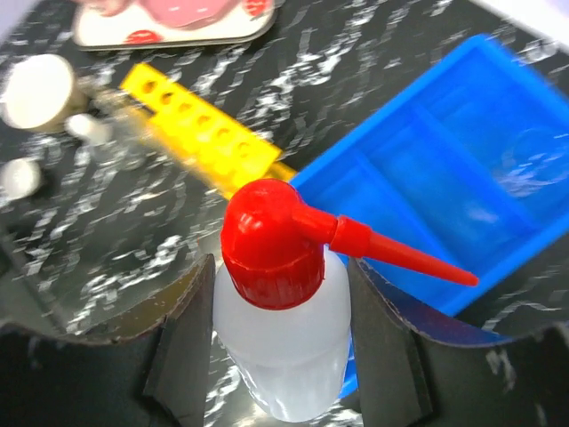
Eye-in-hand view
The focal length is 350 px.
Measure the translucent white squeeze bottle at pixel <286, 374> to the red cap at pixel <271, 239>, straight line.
6.3 centimetres
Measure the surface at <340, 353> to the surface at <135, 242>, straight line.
42.4 centimetres
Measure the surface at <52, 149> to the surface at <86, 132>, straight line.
18.6 centimetres
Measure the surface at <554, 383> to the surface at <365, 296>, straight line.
7.1 centimetres
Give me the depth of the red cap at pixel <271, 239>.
9.9 centimetres
